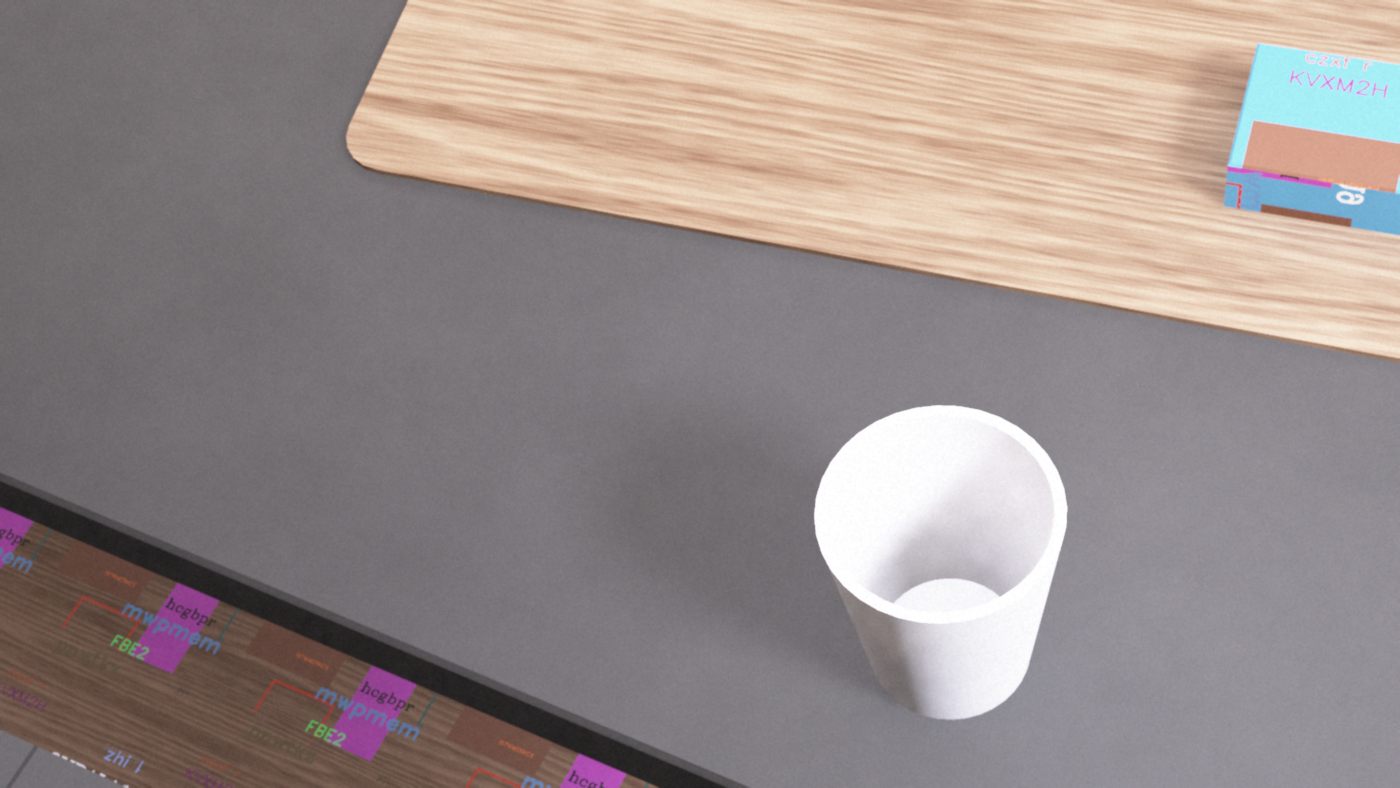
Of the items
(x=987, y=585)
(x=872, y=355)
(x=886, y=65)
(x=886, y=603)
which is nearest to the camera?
(x=886, y=603)

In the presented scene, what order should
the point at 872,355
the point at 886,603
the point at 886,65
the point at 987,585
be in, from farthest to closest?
the point at 886,65 → the point at 872,355 → the point at 987,585 → the point at 886,603

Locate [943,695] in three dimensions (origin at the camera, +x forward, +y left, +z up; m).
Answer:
(0.731, -0.069, -0.085)

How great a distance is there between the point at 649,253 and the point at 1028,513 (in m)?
0.189

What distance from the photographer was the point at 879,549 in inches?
29.37

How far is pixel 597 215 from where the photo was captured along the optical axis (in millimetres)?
865

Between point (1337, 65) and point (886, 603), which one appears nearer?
point (886, 603)

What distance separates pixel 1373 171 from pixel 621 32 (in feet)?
0.865

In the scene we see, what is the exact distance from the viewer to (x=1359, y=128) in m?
0.817

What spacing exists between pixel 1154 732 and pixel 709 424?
172mm

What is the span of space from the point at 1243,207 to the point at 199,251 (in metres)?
0.348

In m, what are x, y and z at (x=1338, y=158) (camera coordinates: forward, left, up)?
(0.811, -0.201, 0.074)

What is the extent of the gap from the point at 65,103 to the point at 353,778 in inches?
35.46

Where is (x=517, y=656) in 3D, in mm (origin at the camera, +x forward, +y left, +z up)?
(777, 55, -79)

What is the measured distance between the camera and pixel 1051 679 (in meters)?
0.753

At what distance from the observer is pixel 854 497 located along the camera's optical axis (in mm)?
721

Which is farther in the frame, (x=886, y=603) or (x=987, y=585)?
(x=987, y=585)

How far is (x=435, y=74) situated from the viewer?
904mm

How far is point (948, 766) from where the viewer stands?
0.741 meters

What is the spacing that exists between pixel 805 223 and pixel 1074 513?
5.48 inches

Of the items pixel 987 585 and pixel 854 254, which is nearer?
pixel 987 585

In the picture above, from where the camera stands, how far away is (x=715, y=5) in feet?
2.973

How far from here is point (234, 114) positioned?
2.977 feet
